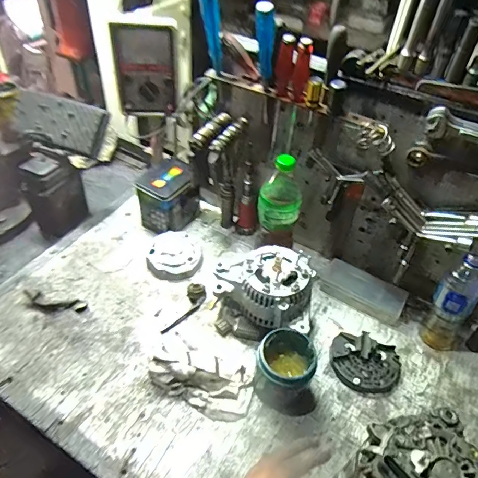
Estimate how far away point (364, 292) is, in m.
0.786
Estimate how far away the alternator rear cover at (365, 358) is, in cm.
69.4
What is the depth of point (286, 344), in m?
0.600
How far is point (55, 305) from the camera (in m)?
0.740
